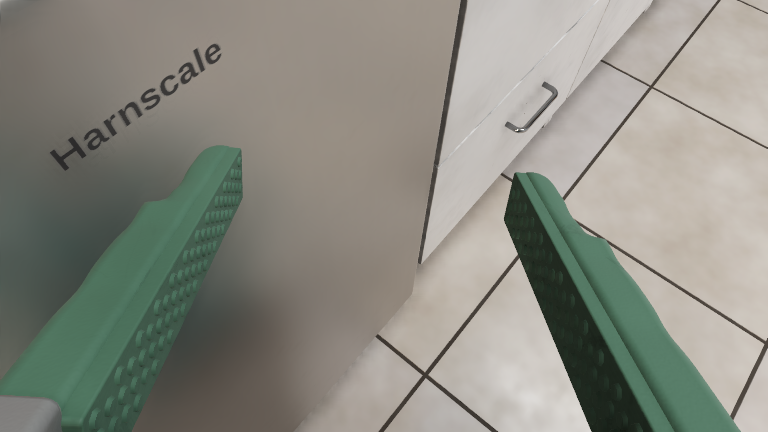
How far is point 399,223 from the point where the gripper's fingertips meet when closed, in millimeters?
496

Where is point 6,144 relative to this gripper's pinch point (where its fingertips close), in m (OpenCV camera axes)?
(-0.138, -0.017, 0.036)

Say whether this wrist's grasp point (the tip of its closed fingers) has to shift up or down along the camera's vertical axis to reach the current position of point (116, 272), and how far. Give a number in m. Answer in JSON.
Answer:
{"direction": "down", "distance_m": 0.020}

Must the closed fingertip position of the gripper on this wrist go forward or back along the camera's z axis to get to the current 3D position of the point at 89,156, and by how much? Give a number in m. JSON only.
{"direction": "forward", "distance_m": 0.069}

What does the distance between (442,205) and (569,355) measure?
2.380ft

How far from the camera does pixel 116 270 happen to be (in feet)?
0.337

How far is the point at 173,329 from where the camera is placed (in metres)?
0.111

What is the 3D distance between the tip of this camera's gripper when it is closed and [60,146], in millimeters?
141

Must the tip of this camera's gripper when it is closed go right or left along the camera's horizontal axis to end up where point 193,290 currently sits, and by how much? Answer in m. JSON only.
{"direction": "left", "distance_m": 0.040}

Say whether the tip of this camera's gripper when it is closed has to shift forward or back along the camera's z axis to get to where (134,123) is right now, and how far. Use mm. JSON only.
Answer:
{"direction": "forward", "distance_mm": 79}

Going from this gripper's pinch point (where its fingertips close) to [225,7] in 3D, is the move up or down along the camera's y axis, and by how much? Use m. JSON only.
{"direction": "up", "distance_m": 0.085}

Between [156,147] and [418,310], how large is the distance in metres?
0.794

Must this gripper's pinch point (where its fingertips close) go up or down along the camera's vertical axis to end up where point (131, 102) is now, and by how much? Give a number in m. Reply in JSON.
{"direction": "up", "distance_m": 0.039}

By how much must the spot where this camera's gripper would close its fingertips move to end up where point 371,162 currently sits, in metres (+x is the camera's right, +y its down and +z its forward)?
(-0.009, -0.038, 0.319)

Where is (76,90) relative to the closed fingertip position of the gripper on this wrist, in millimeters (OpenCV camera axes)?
(-117, -39, 46)

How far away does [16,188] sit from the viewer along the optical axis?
21.8 cm

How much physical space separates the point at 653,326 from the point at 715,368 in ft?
3.428

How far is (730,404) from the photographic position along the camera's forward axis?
3.079ft

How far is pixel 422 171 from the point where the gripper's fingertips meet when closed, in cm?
45.4

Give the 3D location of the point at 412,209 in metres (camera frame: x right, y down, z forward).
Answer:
(0.035, -0.008, 0.673)
